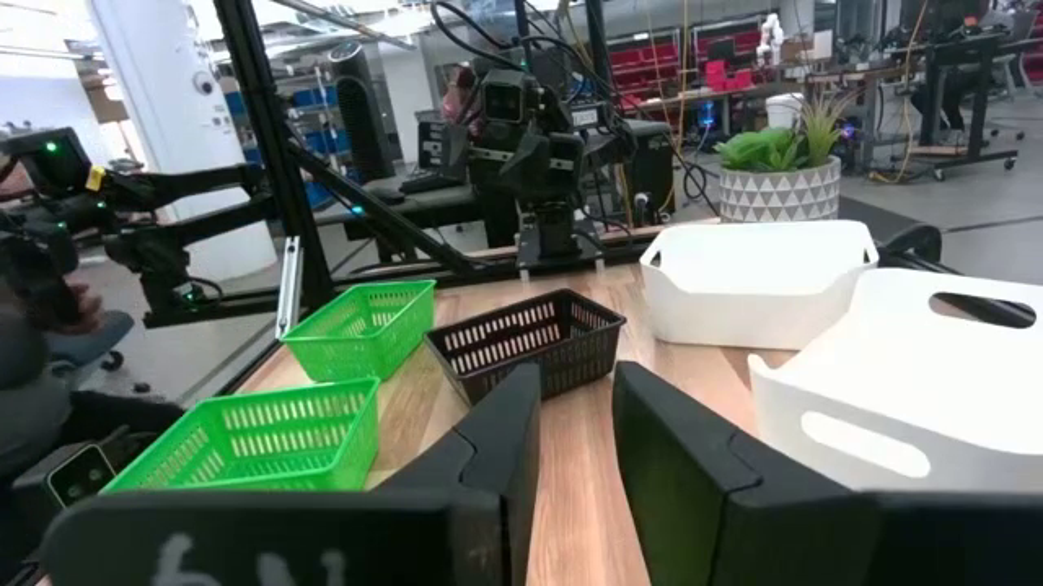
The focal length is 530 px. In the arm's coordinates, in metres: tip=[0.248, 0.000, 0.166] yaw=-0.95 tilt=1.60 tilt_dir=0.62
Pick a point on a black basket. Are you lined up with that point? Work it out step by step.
Black basket: at (545, 323)
Going straight down, the gripper lands: below the picture
Error right in the picture: about -0.014 m
Error up in the picture: about 0.416 m
Picture right, in the arm's axes = (cos(yaw), sin(yaw)) = (cos(-0.95), sin(-0.95)) = (0.582, -0.813)
Picture up, in the arm's axes = (-sin(yaw), cos(yaw)) = (0.813, 0.582)
Move = error right * picture right + error up * picture up = -0.014 * (0.582, -0.813) + 0.416 * (0.813, 0.582) = (0.330, 0.253) m
Goal = tip + move = (0.248, 0.000) + (0.330, 0.253) = (0.578, 0.253) m
Distance to move = sqrt(0.330^2 + 0.253^2) = 0.416 m
Lined up (within 0.02 m)? 0.416 >= 0.02, so no
